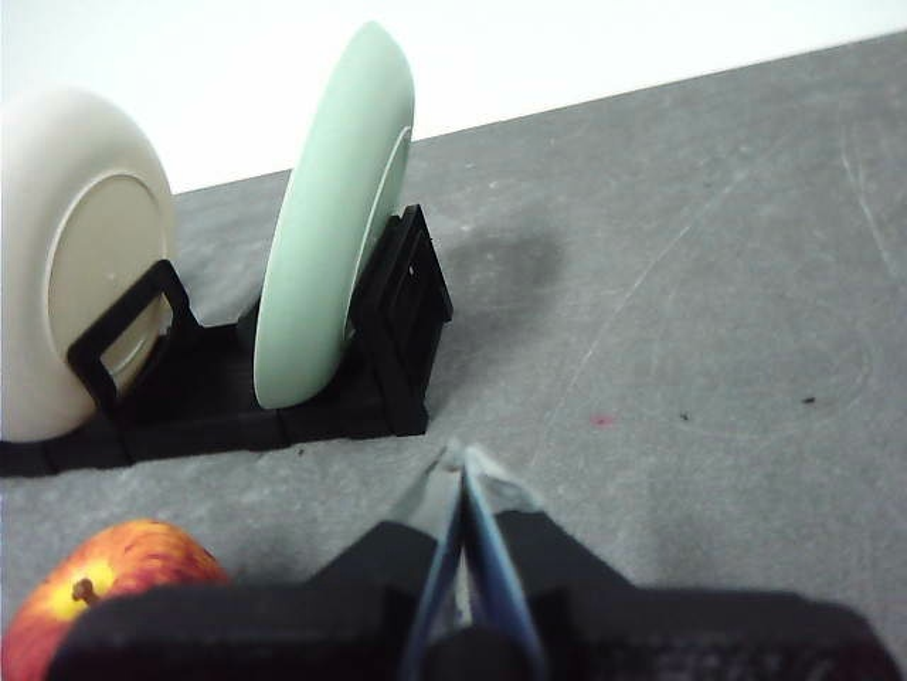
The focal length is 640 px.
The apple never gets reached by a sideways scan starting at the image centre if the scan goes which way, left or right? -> right
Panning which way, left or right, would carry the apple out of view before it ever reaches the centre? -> right
